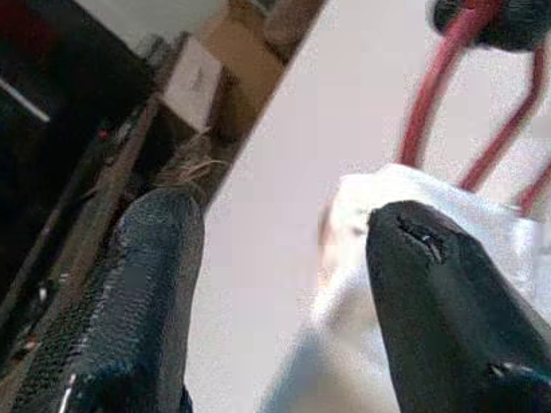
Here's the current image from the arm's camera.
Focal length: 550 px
Checking: how far is the spot at (539,333) from my camera right now in centimeters? Just the number.
6.6
If you measured straight from the spot at (130,267) to the spot at (539,333) with a ruler, what would you get in centimeters? Just the number.
4.9
Distance of the spot at (133,244) relative to the spot at (468,256) in centimeters? Just the number.
4.5
How far is the spot at (420,284) to the spot at (101,302) in centimeters? Just the number.
4.3
